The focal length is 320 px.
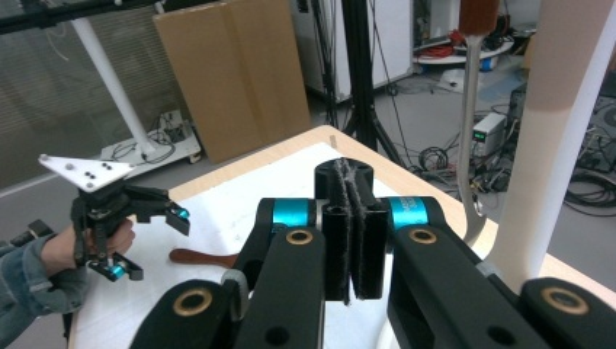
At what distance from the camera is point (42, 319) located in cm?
123.9

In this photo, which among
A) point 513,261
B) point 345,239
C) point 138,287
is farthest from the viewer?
point 138,287

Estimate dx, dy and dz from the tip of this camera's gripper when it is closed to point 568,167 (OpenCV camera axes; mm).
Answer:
(122, -9, 45)

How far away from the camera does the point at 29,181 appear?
2.262 m

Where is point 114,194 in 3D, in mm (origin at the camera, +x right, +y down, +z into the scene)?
(-244, 26, 395)

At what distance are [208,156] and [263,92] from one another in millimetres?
534

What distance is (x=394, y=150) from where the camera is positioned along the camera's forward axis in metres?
1.531

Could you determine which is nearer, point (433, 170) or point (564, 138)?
point (564, 138)

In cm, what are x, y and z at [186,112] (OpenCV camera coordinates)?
(-92.2, -46.0, 238.8)

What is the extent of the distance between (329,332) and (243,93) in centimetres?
173.8

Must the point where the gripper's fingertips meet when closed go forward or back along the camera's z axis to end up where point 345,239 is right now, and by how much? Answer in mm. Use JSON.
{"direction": "back", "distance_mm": 31}

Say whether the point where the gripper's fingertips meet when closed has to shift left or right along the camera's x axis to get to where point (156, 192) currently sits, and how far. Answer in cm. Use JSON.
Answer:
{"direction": "left", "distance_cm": 21.9}

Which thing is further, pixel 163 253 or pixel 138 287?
pixel 163 253

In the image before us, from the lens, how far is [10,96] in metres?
2.020

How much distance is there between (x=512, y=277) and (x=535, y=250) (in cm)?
2.8

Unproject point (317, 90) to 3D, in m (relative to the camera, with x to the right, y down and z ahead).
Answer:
(0.069, -0.633, 2.425)

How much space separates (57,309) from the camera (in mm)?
422

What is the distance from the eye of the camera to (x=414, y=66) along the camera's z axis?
8.708 feet

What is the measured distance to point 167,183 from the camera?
1.929 meters

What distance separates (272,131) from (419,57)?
1.453 m

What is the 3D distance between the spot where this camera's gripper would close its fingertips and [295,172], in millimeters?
532

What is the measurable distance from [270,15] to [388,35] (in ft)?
3.071

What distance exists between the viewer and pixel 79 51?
2.066 meters

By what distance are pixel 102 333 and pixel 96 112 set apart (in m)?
2.335

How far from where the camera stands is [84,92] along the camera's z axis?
2184 millimetres

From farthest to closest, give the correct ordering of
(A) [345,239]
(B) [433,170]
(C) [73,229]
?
(B) [433,170], (C) [73,229], (A) [345,239]

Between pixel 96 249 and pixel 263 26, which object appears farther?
pixel 263 26
